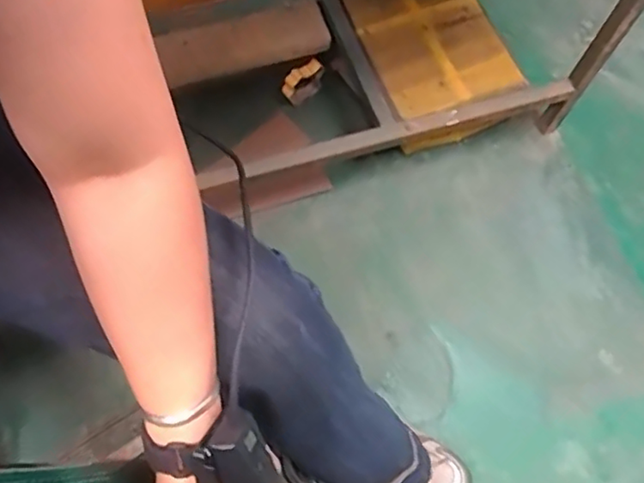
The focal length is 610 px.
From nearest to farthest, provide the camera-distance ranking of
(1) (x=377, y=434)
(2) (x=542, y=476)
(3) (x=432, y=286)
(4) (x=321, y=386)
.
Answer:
(4) (x=321, y=386)
(1) (x=377, y=434)
(2) (x=542, y=476)
(3) (x=432, y=286)

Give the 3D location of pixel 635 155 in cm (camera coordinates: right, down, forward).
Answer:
(52.8, -14.4, 104.8)

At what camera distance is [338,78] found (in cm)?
105.4

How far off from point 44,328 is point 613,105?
99.3cm

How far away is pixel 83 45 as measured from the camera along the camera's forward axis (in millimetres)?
266

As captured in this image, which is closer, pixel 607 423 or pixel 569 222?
pixel 607 423

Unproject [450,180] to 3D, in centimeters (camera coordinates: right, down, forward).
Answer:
(20.7, -9.8, 99.9)

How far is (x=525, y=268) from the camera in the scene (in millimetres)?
948

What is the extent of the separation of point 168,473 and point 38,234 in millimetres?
195

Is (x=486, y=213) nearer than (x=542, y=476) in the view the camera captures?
No

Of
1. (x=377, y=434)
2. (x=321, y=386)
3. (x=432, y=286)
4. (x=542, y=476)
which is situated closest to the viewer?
(x=321, y=386)

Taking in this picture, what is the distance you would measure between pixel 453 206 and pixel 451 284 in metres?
0.13

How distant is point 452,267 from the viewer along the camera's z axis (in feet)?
3.12

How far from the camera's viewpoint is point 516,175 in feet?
3.30

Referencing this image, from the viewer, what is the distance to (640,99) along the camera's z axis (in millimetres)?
1084

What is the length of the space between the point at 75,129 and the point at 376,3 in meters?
0.82

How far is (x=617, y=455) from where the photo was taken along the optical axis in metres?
0.84

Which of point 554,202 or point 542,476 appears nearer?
point 542,476

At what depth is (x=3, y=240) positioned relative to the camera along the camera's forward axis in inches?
17.16

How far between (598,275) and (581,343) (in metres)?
0.12

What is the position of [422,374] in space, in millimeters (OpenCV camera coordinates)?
(144, 191, 882)

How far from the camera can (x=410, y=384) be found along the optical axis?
2.870 feet

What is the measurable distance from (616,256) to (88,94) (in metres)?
0.90
